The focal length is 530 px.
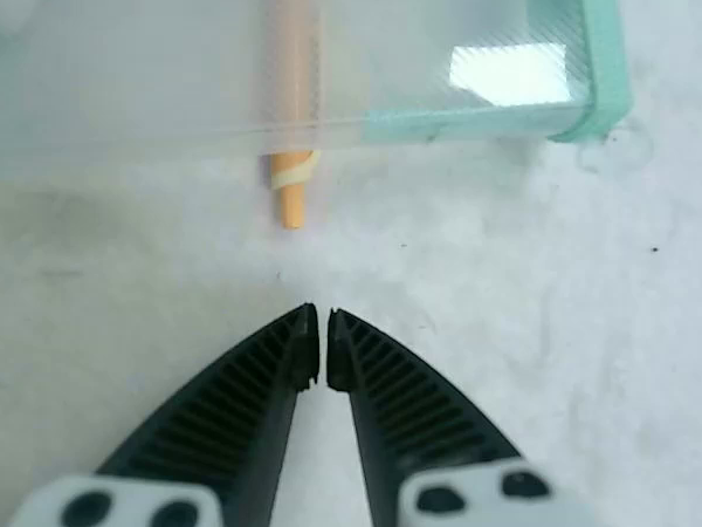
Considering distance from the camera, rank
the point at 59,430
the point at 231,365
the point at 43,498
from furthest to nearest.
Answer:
the point at 59,430 > the point at 231,365 > the point at 43,498

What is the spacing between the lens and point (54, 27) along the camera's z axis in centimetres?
15.9

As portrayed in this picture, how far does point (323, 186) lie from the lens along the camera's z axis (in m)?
0.16

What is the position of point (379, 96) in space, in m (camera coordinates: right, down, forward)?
(0.009, -0.051, 0.160)

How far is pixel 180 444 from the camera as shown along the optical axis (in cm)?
9.1

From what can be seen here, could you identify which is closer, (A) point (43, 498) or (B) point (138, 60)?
(A) point (43, 498)

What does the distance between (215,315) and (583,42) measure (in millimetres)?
140

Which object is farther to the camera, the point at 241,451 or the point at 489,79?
the point at 489,79

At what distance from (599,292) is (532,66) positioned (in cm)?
7.4

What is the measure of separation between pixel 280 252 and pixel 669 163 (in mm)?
131

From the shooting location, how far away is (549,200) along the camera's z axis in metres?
0.17

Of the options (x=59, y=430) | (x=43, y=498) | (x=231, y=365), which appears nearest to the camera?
(x=43, y=498)

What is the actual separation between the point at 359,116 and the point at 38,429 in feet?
0.42

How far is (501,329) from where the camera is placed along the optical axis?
0.17 m

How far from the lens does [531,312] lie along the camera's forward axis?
0.17 meters

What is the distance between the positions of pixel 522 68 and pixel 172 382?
14.1 cm

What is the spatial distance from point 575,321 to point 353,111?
9.5cm

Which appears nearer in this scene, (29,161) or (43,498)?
(43,498)

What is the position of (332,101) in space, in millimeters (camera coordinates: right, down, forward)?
(-6, -49, 160)

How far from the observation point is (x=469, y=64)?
6.40 inches

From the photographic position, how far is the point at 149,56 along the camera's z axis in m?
0.16

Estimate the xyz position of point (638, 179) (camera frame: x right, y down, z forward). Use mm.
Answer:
(94, -27, 172)

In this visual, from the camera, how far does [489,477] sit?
7.7cm
